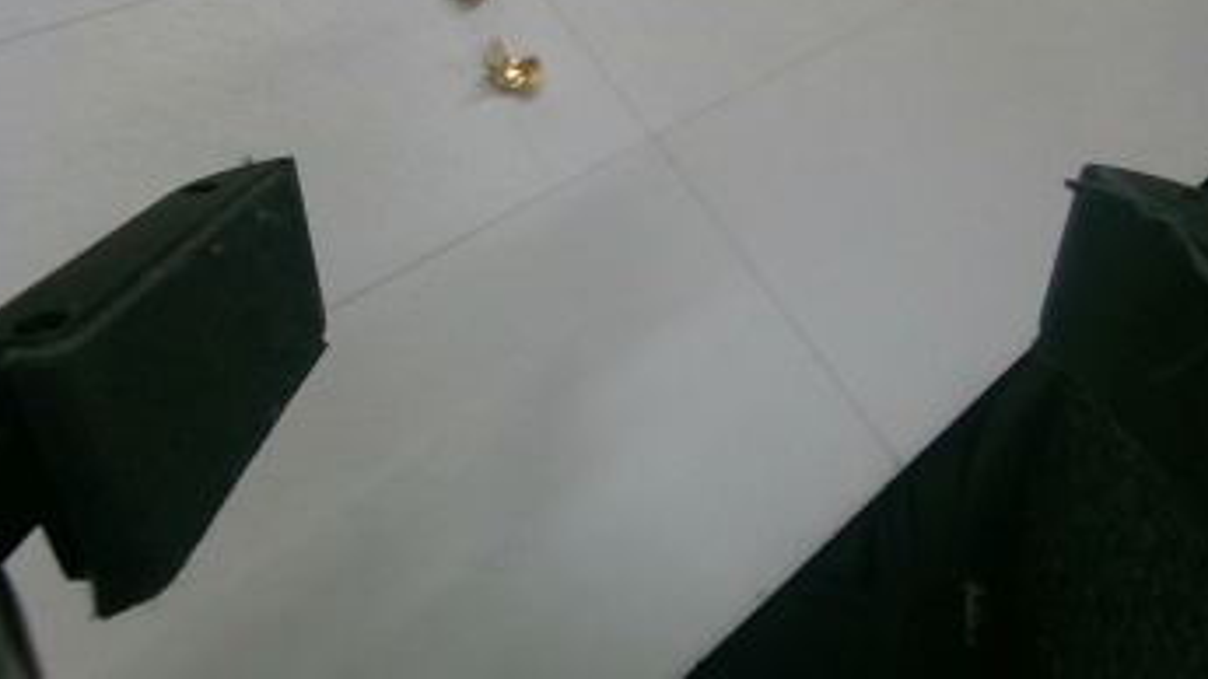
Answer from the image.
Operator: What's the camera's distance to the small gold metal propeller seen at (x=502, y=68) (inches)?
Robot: around 7.9 inches
